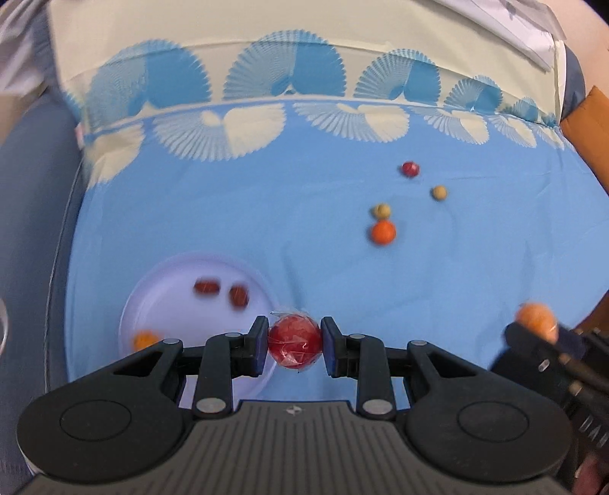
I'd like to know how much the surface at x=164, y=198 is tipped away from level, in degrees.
About 0°

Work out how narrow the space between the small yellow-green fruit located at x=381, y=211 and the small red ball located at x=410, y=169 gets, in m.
About 0.11m

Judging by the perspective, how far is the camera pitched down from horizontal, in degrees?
About 59°

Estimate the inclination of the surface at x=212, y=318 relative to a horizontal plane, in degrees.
About 2°

